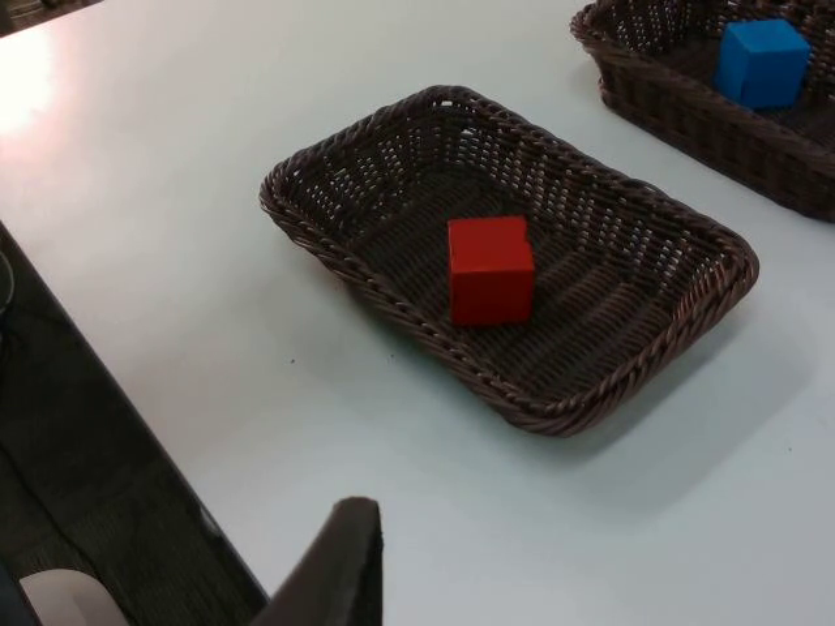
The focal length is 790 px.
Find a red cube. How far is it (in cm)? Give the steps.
Position in the image: (489, 270)
Opposite edges: (487, 218), (494, 325)
Size in the image = √((494 − 487)² + (325 − 218)²) = 107 px
Actual size ≈ 6.8 cm
Depth = focal length × actual size / size in the image = 790 × 6.8 / 107 = 50.2 cm
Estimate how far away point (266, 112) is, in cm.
71.3
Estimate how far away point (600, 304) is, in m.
0.517
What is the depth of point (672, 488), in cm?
43.8
